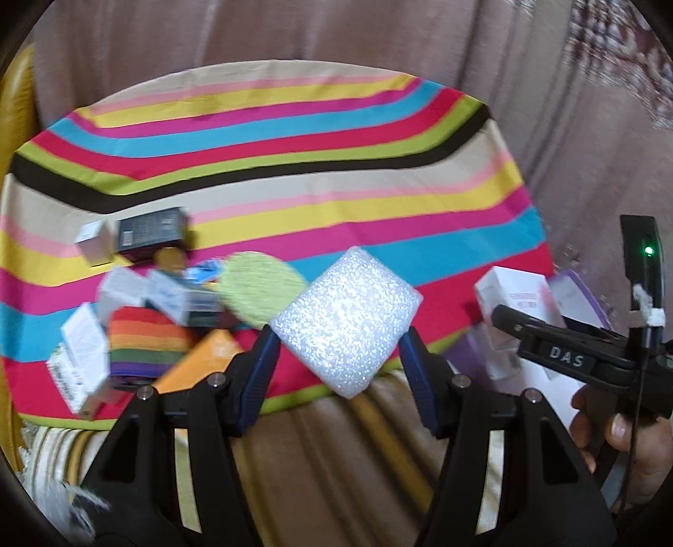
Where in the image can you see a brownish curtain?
(294, 38)

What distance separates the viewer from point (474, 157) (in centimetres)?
40.8

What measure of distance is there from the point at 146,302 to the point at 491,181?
1.697ft

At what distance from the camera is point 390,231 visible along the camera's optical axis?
1.010ft

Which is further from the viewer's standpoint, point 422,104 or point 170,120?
point 422,104

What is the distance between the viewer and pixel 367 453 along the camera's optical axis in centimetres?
12.0

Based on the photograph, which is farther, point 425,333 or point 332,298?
point 425,333

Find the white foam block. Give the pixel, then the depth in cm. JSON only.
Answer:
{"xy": [346, 322], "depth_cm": 10.5}

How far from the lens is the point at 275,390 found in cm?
16.8

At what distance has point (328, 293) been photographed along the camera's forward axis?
0.361 ft

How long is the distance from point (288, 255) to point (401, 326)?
174 millimetres

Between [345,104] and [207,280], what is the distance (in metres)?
0.509

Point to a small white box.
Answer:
(95, 242)

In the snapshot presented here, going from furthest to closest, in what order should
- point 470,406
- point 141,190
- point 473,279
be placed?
1. point 141,190
2. point 473,279
3. point 470,406

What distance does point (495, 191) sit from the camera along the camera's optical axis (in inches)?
15.46

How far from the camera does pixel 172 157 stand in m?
0.373

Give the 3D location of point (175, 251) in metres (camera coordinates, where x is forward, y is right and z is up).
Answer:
(0.211, -0.155, 0.013)

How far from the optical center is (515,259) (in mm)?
311

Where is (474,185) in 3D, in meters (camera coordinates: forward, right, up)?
(0.413, 0.247, 0.146)

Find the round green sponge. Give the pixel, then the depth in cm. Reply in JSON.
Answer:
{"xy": [261, 288], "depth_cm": 18.4}

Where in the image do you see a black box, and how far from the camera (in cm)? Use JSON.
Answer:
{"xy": [152, 229], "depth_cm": 20.5}

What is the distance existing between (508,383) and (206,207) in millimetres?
392

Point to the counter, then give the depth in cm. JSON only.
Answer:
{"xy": [294, 185], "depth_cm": 34.8}
